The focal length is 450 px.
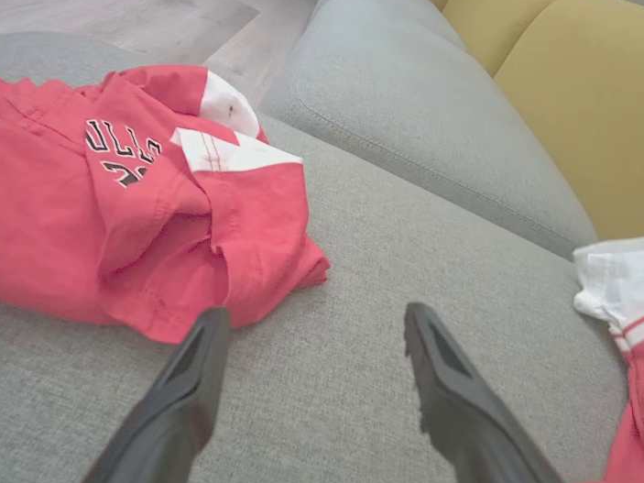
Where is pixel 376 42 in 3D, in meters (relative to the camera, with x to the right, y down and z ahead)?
(0.107, -0.386, 0.905)

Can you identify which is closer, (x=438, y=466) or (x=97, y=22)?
(x=438, y=466)

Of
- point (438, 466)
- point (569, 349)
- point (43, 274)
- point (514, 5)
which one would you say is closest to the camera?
point (43, 274)

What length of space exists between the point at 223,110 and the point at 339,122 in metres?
0.337

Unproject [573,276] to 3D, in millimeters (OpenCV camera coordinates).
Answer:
(240, 33, 427)

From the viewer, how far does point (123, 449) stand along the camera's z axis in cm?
6.4

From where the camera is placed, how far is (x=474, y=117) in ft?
2.511

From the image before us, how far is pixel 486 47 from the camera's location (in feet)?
5.437

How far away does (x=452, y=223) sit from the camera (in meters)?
0.404

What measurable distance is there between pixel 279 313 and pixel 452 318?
11.7 centimetres

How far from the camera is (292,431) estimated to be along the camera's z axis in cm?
17.8

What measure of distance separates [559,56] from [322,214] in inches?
46.00

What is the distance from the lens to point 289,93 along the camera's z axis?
0.626 metres

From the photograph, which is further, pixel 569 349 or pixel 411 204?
pixel 411 204

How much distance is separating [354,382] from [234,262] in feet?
0.265

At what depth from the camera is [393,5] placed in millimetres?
1575

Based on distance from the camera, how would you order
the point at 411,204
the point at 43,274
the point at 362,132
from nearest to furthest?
the point at 43,274, the point at 411,204, the point at 362,132

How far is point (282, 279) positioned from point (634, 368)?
0.257 meters

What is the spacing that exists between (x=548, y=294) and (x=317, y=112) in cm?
36.8

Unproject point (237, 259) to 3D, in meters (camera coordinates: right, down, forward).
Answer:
(-0.035, 0.008, 0.185)

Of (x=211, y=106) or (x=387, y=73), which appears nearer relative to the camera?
(x=211, y=106)

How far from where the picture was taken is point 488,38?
1673 mm

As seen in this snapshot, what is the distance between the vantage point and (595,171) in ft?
2.807
